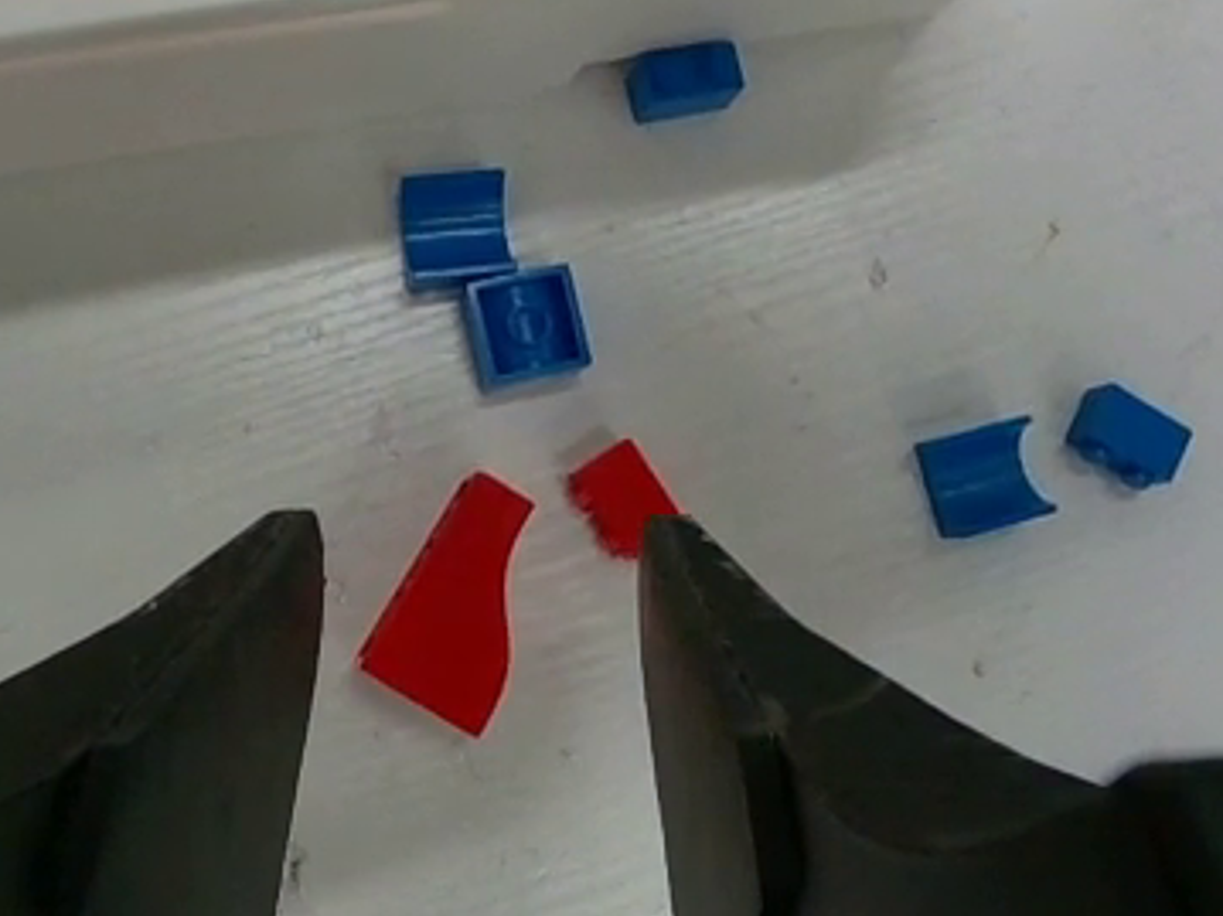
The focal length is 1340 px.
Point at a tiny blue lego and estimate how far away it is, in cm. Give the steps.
Pixel: (1122, 430)
Opposite edges: (1076, 408), (1176, 467)
Span in pixels = √((1176 − 1076)² + (467 − 408)²) = 116 px
True span ≈ 1.8 cm
Distance from the camera = focal length × true span / span in pixels = 1340 × 1.8 / 116 = 20.8 cm
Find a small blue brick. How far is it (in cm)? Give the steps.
Pixel: (454, 240)
Opposite edges: (449, 173), (462, 284)
Span in pixels = √((462 − 449)² + (284 − 173)²) = 112 px
True span ≈ 1.7 cm
Distance from the camera = focal length × true span / span in pixels = 1340 × 1.7 / 112 = 20.3 cm
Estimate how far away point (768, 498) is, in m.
0.21
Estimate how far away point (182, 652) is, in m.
0.10
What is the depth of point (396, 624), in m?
0.18
